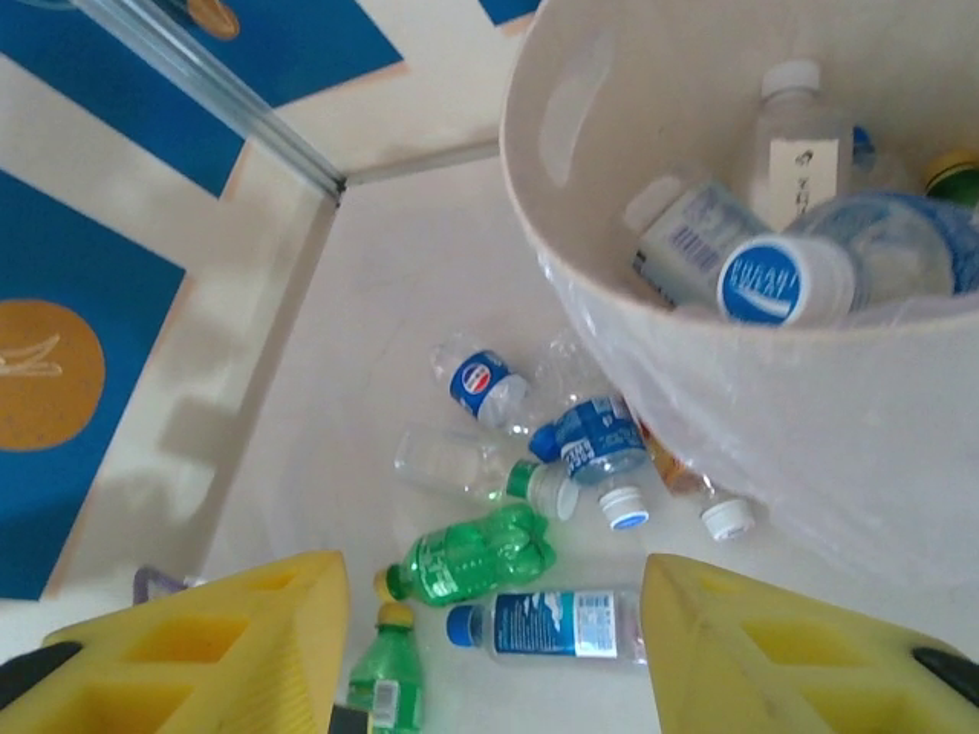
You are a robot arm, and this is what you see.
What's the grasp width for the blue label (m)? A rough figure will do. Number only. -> 0.04
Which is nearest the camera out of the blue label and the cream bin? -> cream bin
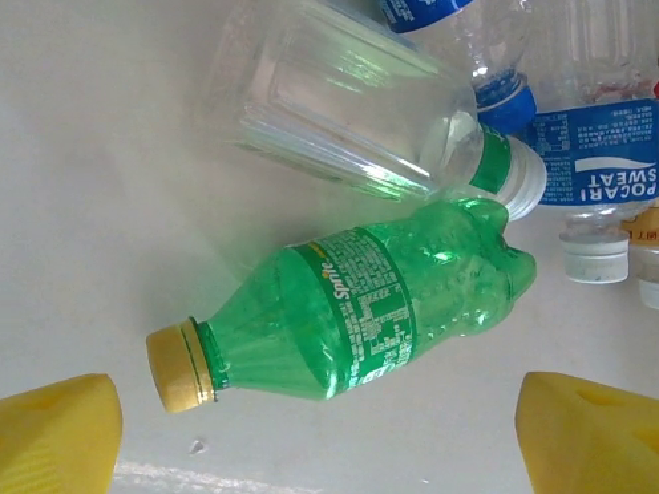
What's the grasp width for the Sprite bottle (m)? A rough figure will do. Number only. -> 0.06
